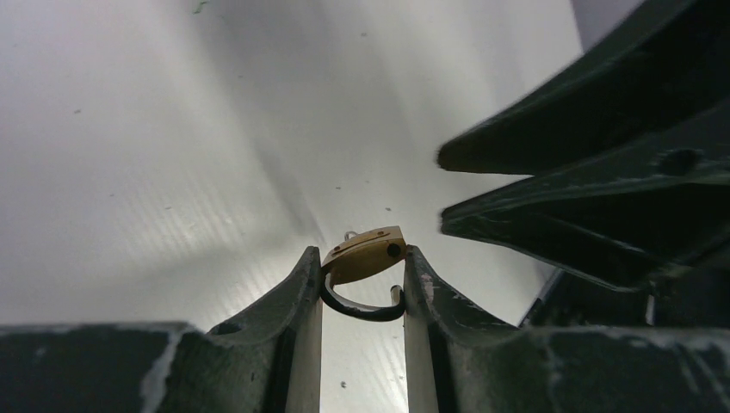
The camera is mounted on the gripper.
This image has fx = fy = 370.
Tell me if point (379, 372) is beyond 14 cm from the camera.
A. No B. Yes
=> B
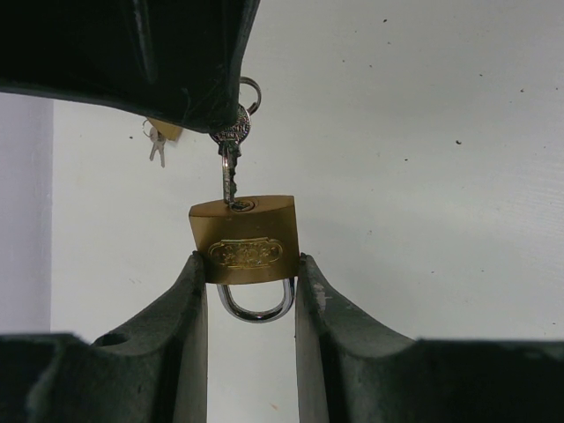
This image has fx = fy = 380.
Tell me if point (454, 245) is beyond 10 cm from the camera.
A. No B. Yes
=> B
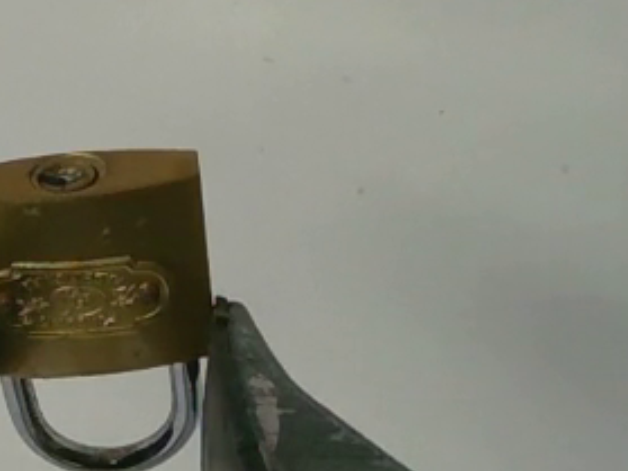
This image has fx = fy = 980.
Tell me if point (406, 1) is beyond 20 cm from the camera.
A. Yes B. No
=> A
